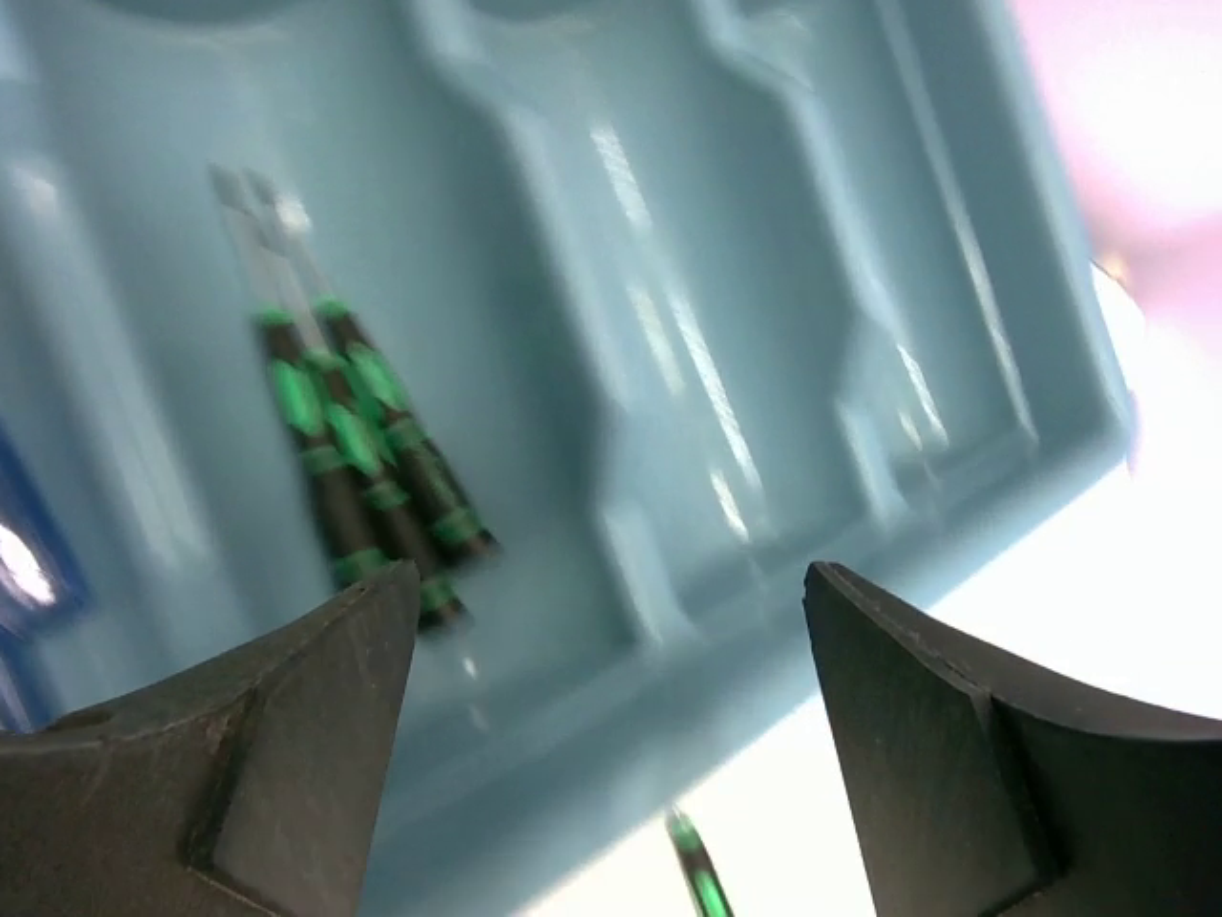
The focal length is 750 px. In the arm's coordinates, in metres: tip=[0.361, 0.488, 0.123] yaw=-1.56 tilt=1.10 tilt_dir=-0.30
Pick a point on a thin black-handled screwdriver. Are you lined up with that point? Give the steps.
Thin black-handled screwdriver: at (461, 533)
Spot straight below the gripper: (432, 590)
Gap right in the picture ≈ 0.007 m
Gap up in the picture ≈ 0.019 m
Picture right, in the arm's axes = (cos(yaw), sin(yaw)) = (cos(-1.56), sin(-1.56)) = (0.011, -1.000)
Picture up, in the arm's axes = (-sin(yaw), cos(yaw)) = (1.000, 0.011)
Move = gap right × picture right + gap up × picture up = 0.007 × (0.011, -1.000) + 0.019 × (1.000, 0.011) = (0.019, -0.007) m
Target = tip + move = (0.361, 0.488) + (0.019, -0.007) = (0.380, 0.481) m
Length of the move = √(0.019² + (-0.007)²) = 0.02025 m
Lined up (within 0.02 m)? 0.02025 ≥ 0.02, so no
